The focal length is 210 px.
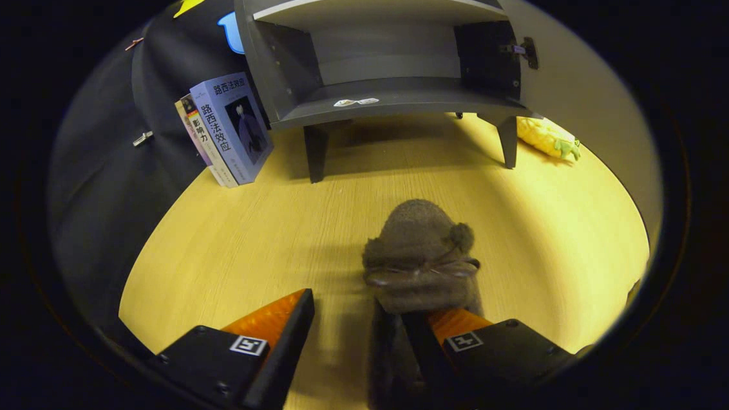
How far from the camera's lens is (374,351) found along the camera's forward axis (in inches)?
5.44

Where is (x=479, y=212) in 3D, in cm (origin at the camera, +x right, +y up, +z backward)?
(14.7, -1.0, -24.3)

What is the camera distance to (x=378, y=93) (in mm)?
271

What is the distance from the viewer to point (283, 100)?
23.6 cm

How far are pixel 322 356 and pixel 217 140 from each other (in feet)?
1.26

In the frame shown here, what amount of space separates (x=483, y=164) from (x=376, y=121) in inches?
12.04

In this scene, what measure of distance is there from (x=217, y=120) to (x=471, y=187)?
0.42 meters

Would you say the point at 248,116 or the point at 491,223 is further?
the point at 248,116

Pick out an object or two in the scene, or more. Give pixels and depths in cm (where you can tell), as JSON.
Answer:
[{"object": "fuzzy shoe", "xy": [418, 257]}, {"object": "cabinet", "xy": [383, 60], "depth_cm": 38.3}, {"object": "table", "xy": [248, 235], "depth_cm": 26.3}]

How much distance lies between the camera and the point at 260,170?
1.304ft

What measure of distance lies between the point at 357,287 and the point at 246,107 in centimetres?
42.2

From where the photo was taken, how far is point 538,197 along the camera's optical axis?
24.5 cm

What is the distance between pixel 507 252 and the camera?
0.19 m

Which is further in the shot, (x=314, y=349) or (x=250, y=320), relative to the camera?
(x=314, y=349)

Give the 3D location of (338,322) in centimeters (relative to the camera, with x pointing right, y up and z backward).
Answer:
(-2.3, -12.5, -16.6)

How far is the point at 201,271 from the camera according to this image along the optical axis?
21.8 cm

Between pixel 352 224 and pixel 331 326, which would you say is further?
pixel 352 224

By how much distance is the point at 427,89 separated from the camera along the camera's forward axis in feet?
0.89
